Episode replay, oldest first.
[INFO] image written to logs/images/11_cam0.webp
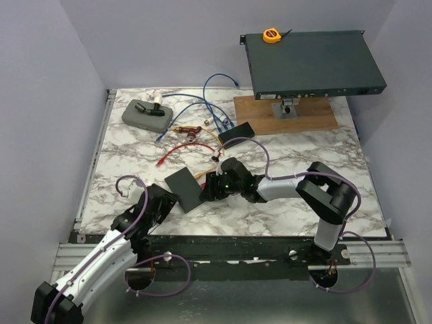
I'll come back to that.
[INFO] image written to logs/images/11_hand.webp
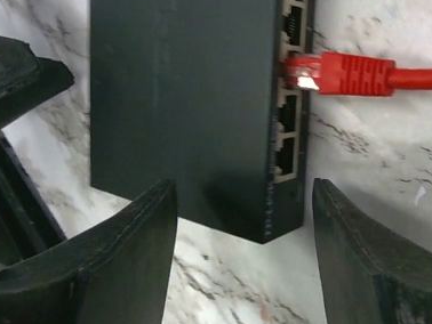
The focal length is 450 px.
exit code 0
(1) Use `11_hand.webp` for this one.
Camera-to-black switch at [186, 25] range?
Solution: Its depth is about 158 mm.
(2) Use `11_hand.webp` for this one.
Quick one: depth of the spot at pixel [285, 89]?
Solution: About 143 mm.
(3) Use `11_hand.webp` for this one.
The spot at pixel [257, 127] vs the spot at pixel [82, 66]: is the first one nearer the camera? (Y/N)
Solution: Y.
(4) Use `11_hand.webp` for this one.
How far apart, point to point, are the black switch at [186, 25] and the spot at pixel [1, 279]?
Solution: They're about 108 mm apart.
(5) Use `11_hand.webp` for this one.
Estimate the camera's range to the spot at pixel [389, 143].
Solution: 140 mm or so.
